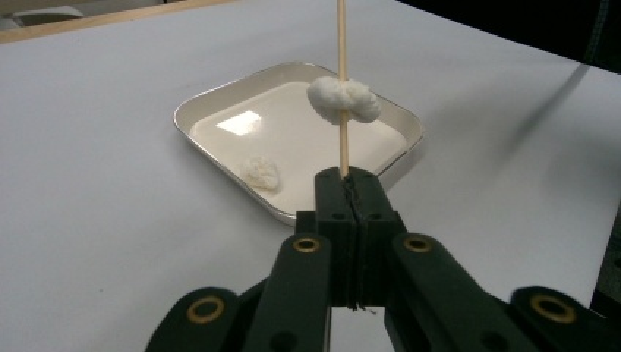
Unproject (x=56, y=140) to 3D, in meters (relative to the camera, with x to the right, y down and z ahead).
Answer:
(-0.179, -0.025, 0.223)

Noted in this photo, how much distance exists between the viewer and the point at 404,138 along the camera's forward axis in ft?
0.848

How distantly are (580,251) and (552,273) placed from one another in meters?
0.032

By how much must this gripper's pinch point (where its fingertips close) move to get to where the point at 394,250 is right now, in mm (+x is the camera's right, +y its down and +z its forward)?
(8, 10, -44)

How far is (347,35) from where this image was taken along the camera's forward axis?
1.390ft

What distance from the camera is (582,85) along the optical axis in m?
0.368

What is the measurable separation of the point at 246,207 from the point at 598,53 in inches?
20.32

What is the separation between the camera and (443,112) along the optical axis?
29.9 centimetres

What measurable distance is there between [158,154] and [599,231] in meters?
0.302

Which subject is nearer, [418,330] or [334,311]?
[418,330]

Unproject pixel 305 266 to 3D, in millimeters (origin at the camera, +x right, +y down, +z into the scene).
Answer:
(-1, 18, 64)

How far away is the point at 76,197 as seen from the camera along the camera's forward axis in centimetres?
19.0

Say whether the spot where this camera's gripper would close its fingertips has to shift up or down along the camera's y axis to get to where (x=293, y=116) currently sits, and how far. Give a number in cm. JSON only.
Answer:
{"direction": "up", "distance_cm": 5.6}

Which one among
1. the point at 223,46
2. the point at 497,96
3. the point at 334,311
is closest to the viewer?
the point at 334,311

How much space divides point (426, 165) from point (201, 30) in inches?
12.30

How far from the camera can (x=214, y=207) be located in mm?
194

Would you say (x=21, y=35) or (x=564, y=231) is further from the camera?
(x=21, y=35)

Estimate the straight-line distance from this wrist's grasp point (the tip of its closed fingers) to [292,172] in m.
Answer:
0.110

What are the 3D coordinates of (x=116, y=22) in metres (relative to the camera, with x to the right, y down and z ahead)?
(-0.234, -0.185, 0.382)

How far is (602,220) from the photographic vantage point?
215mm

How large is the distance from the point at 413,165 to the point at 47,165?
25.3 centimetres

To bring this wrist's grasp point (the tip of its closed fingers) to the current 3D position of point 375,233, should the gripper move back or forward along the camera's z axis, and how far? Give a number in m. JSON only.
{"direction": "back", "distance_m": 0.035}

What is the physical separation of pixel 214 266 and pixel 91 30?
347mm

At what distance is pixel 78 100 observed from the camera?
0.849 feet

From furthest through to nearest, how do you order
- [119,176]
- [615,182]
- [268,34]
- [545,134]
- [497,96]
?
1. [268,34]
2. [497,96]
3. [545,134]
4. [615,182]
5. [119,176]

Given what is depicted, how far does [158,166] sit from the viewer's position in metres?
0.215

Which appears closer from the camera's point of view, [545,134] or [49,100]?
[49,100]
